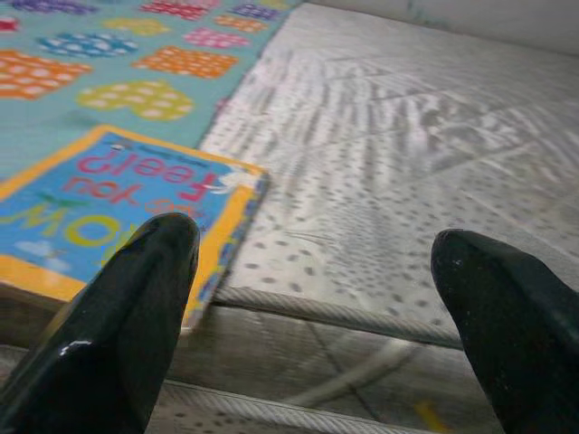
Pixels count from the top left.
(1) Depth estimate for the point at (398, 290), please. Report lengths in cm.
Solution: 25.2cm
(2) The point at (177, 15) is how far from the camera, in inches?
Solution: 31.3in
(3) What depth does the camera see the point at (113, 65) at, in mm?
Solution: 512mm
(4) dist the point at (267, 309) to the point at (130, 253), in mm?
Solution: 161mm
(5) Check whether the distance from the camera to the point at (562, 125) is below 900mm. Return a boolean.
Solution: true
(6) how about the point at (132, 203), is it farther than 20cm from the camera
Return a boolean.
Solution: true
